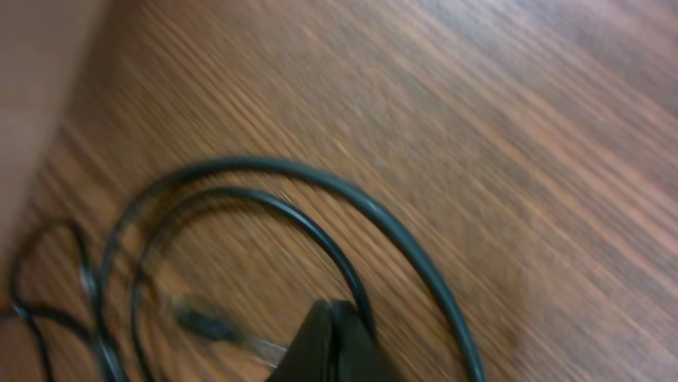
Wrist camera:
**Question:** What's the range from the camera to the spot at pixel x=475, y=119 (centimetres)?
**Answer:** 8.4

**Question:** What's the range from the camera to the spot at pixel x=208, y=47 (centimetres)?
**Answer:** 11.7

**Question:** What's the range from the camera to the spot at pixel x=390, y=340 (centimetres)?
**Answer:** 9.6

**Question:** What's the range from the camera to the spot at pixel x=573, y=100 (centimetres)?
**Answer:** 7.5

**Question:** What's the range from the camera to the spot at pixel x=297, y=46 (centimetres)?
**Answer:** 10.3

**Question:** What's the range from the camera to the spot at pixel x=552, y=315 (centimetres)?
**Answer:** 7.9

